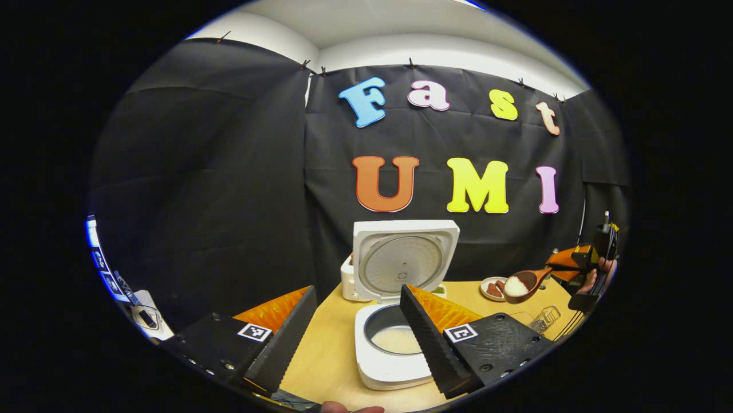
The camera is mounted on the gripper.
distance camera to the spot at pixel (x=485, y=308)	457 mm.
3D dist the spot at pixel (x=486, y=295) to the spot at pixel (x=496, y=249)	309 mm.
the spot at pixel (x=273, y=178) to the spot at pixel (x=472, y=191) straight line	910 mm.
